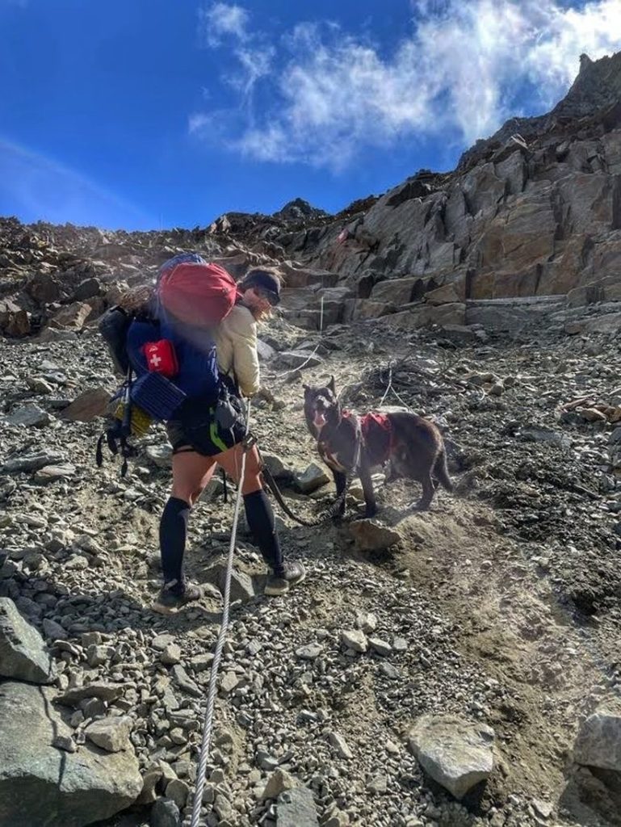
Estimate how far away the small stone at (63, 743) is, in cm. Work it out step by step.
Edges: (53, 740), (77, 748)
Real size ~ 10.6 cm
Size in the image = sqrt((77 - 53)**2 + (748 - 740)**2) = 25 px
Focal length ~ 570 px
Distance from the camera = focal length * real size / size in the image = 570 * 10.6 / 25 = 241.7 cm
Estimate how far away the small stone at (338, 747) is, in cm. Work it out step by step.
Edges: (330, 731), (349, 760)
Real size ~ 16.2 cm
Size in the image = sqrt((349 - 330)**2 + (760 - 731)**2) = 35 px
Distance from the camera = focal length * real size / size in the image = 570 * 16.2 / 35 = 263.8 cm
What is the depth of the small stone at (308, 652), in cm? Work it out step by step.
Edges: (294, 654), (323, 647)
Real size ~ 16.8 cm
Size in the image = sqrt((323 - 294)**2 + (654 - 647)**2) = 30 px
Distance from the camera = focal length * real size / size in the image = 570 * 16.8 / 30 = 319.2 cm
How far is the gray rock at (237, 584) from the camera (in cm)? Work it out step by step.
Edges: (209, 566), (254, 597)
Real size ~ 37.2 cm
Size in the image = sqrt((254 - 209)**2 + (597 - 566)**2) = 55 px
Distance from the camera = focal length * real size / size in the image = 570 * 37.2 / 55 = 385.5 cm
